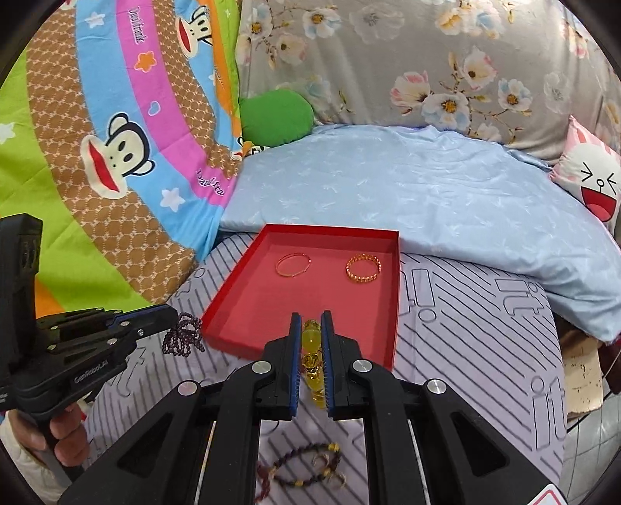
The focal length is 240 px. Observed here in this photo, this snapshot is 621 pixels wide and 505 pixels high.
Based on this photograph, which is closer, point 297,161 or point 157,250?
point 157,250

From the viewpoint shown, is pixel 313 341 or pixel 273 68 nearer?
pixel 313 341

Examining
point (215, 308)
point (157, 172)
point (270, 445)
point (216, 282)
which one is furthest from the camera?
point (157, 172)

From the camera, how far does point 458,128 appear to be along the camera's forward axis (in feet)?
2.62

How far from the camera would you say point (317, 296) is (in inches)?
14.03

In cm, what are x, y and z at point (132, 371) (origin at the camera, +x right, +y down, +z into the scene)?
(-28.4, 17.5, 27.3)

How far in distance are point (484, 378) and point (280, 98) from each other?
1153 millimetres

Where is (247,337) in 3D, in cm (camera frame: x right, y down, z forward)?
(-8.9, 10.5, 31.5)

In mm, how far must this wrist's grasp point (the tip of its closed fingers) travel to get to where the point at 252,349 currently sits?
154

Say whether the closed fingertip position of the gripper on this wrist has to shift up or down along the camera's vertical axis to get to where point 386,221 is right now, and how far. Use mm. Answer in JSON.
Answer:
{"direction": "up", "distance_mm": 110}

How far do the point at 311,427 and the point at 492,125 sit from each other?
1199mm

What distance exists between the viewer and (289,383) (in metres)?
0.07

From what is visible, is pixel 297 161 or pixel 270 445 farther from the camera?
pixel 297 161

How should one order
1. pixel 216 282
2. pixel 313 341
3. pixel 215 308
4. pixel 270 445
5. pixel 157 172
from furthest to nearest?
pixel 157 172, pixel 216 282, pixel 215 308, pixel 270 445, pixel 313 341

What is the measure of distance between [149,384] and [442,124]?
126.0 centimetres

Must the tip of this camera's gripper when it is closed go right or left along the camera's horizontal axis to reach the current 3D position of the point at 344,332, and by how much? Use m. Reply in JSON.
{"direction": "right", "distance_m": 0.042}

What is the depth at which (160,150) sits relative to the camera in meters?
0.47

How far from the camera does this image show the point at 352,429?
0.21 metres

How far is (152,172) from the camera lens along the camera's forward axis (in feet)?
1.43

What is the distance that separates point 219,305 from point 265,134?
809 mm

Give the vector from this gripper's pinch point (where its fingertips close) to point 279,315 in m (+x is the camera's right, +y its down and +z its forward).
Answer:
(-0.047, 0.041, 0.209)

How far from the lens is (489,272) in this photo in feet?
1.09

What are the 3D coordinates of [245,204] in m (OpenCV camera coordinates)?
(-0.151, -0.130, 0.528)

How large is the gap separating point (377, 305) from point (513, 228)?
0.35 meters

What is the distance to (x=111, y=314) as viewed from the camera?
0.455 feet

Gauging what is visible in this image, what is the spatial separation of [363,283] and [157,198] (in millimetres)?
456

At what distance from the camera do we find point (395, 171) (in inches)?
23.03
